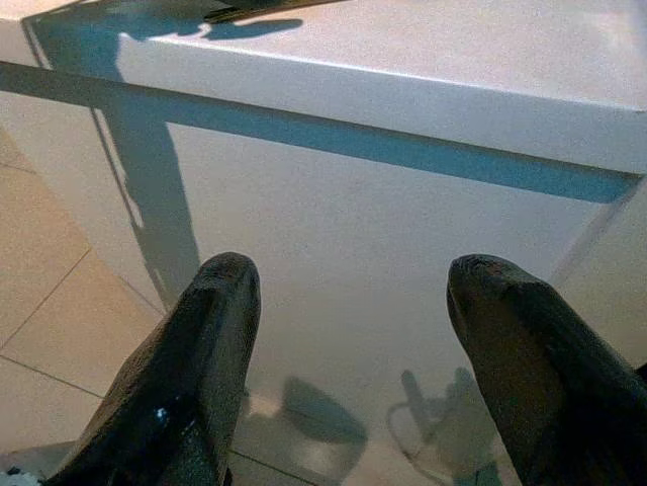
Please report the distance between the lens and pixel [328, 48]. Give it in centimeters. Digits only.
23.6

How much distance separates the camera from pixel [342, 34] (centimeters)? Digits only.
24.6

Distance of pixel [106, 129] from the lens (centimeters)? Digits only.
36.7

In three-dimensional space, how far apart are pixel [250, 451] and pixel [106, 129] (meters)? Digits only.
0.694

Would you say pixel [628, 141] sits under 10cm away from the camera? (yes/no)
no

